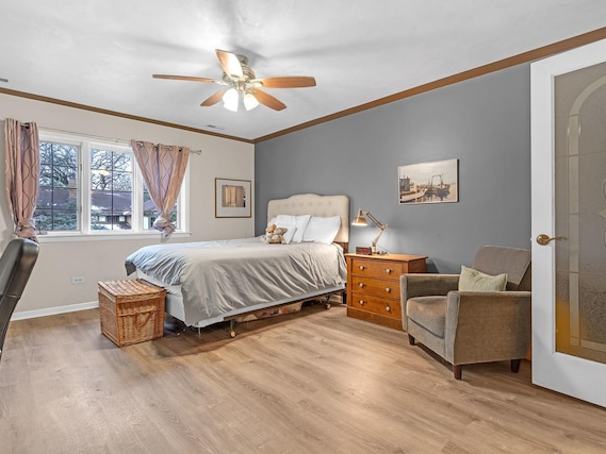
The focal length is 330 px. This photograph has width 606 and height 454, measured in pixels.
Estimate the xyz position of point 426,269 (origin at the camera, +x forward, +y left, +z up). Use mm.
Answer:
(3667, -1378, -474)

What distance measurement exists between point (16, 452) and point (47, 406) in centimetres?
43

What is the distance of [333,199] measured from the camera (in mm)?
4624

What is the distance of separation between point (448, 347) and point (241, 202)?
171 inches

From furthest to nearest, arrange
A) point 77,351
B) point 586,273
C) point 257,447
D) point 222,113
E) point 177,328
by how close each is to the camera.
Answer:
point 222,113 > point 177,328 > point 77,351 > point 586,273 > point 257,447

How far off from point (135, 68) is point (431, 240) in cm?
350

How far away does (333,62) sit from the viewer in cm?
308

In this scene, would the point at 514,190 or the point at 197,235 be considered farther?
the point at 197,235

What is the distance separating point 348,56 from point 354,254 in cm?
203

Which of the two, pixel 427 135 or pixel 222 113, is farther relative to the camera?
pixel 222 113

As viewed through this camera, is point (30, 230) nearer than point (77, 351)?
No

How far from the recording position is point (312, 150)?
501 cm

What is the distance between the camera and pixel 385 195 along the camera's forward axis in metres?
4.09

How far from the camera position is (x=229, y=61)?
2.54 metres

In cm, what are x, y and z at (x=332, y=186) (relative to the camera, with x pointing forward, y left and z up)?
(476, -43, 59)

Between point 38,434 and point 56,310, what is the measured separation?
9.13 ft

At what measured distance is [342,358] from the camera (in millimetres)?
2683

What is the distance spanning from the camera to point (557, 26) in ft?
8.21

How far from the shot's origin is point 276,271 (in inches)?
139

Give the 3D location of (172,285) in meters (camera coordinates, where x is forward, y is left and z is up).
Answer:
(3.12, 1.24, -0.55)

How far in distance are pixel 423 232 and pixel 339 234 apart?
3.88ft

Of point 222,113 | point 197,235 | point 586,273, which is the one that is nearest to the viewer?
point 586,273

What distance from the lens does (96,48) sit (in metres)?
2.79
